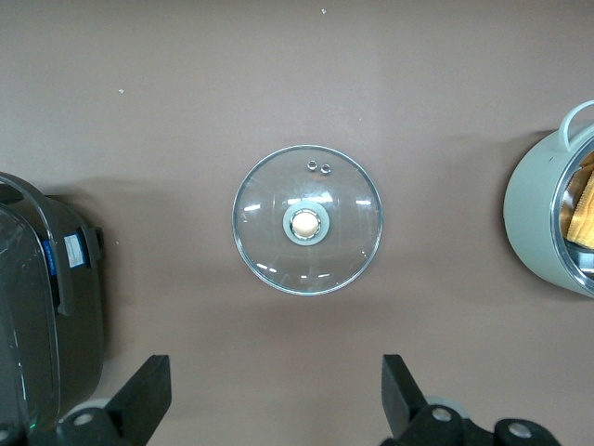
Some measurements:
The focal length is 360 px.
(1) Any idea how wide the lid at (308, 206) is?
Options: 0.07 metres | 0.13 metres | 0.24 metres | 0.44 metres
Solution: 0.24 metres
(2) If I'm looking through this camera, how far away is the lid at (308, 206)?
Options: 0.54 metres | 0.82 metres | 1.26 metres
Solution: 0.54 metres
